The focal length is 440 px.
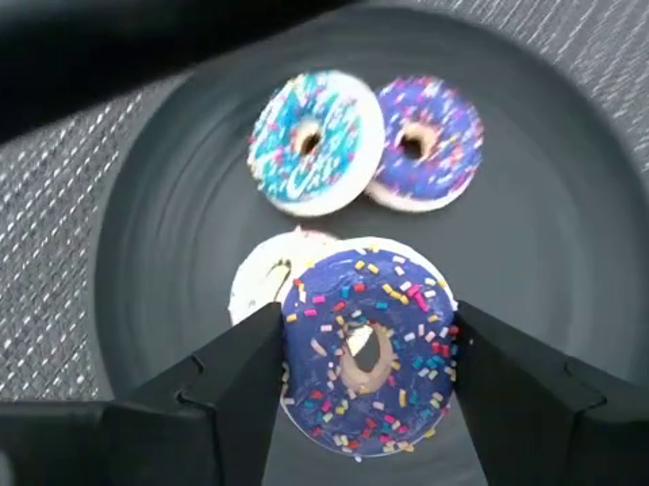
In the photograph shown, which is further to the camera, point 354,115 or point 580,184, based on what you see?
point 580,184

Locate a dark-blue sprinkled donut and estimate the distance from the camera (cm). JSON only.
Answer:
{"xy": [365, 404], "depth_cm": 9.3}

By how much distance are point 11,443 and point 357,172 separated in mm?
123

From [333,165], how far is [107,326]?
102mm

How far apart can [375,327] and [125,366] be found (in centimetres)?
10.9

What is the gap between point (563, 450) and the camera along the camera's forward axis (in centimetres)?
6.0

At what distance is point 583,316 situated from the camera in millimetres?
178

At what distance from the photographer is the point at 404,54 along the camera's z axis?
0.611 ft

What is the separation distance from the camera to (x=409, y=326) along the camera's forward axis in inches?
3.58

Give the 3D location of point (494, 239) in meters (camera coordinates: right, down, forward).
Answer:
(0.070, -0.001, 0.180)

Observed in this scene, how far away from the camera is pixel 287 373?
0.097m

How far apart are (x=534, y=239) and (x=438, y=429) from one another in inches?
3.42

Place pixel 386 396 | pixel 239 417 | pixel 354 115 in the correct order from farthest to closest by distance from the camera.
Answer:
pixel 354 115, pixel 386 396, pixel 239 417

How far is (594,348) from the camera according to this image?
0.178 metres

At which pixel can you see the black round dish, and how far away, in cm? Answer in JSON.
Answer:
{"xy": [569, 231], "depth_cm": 18.5}

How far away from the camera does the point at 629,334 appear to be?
0.600 feet

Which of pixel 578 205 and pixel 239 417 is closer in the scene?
pixel 239 417

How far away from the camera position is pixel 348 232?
172mm

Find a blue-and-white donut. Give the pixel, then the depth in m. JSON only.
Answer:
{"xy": [315, 142], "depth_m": 0.155}

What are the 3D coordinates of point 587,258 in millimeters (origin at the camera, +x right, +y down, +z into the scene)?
(112, 7, 185)
